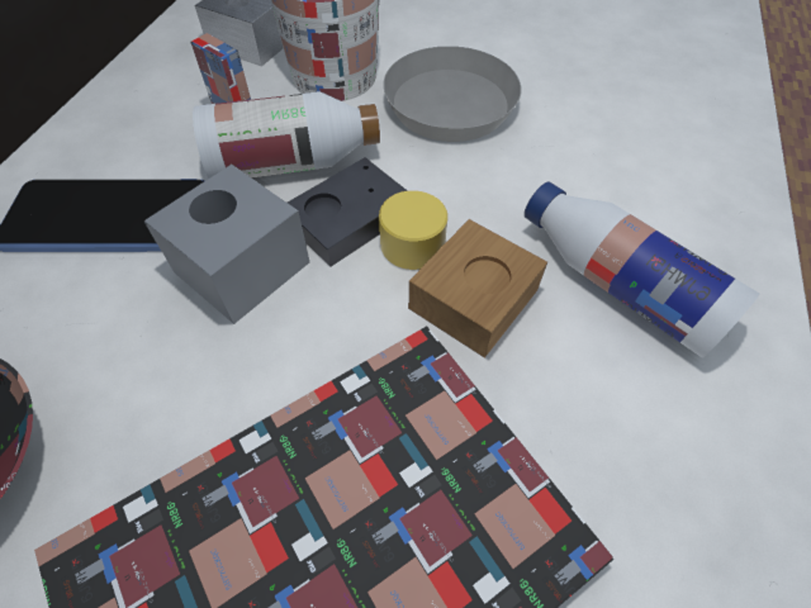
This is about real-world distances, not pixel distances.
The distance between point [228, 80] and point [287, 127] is 0.072 metres.
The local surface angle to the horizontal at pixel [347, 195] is 1°.
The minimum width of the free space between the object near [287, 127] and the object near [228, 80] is 0.013 metres.
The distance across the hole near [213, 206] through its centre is 0.029 metres.
